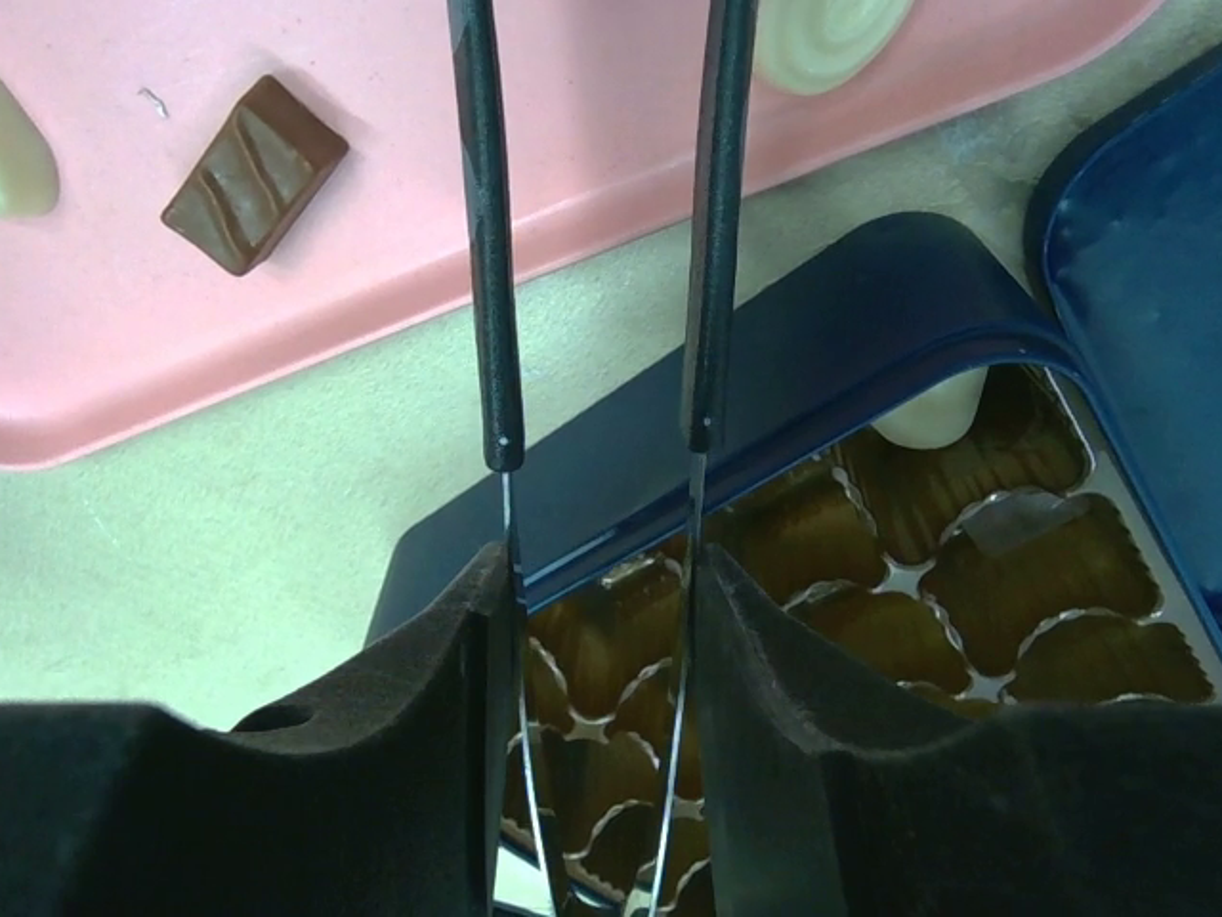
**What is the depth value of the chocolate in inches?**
6.2 in

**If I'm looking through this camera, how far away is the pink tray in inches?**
7.9 in

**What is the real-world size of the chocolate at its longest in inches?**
1.4 in

